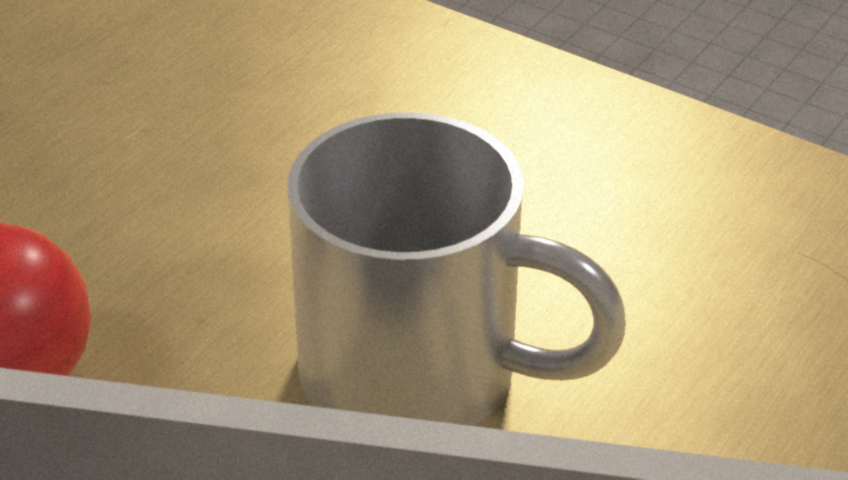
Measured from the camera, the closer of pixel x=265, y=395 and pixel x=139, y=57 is pixel x=265, y=395.
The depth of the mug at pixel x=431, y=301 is 19 inches.
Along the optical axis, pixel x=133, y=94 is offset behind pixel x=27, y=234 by 6 inches.
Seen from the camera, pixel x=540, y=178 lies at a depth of 25 inches.
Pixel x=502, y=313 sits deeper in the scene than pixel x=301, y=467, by 3 inches.
